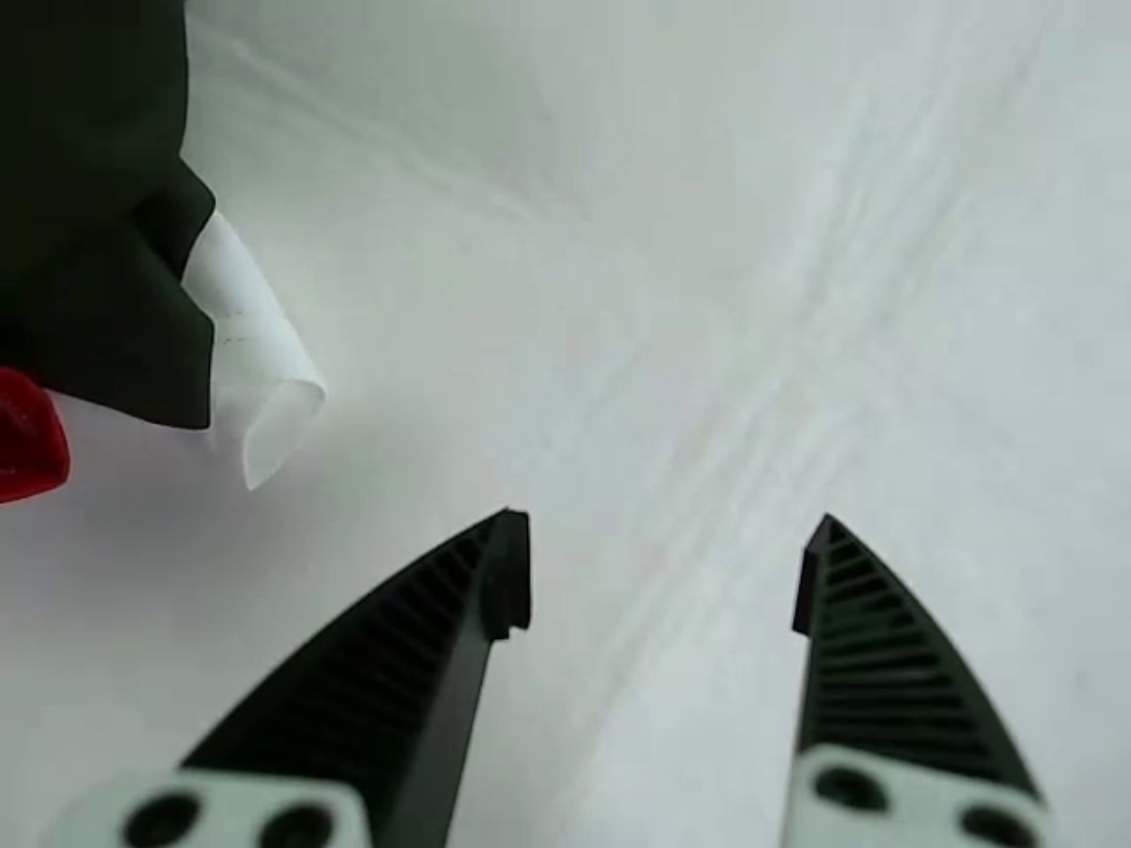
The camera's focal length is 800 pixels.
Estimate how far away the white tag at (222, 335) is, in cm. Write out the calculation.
Physical span ≈ 4.8 cm
Endpoints: (185, 272), (290, 452)
Span in the image = √((290 - 185)² + (452 - 272)²) = 208 px
Distance from the camera = focal length × physical span / span in the image = 800 × 4.8 / 208 = 18.5 cm
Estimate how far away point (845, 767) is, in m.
0.08
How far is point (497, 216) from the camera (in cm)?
19.8
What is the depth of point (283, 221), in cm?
20.0
